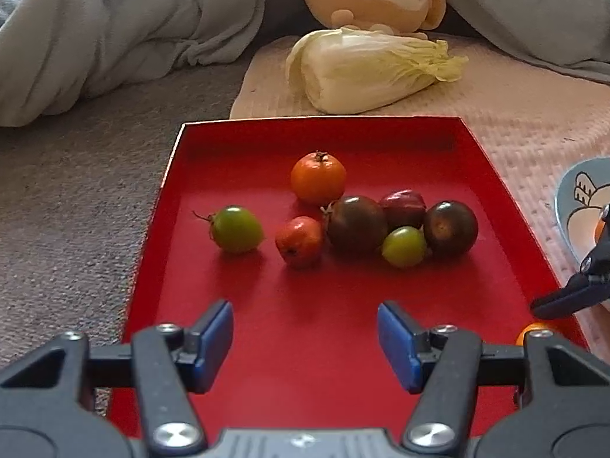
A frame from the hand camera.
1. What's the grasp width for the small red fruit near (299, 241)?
2.9 cm
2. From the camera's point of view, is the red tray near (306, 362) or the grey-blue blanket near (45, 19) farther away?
The grey-blue blanket
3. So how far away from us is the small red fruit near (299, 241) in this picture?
26.1 cm
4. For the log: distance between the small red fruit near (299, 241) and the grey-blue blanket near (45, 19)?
37.3 cm
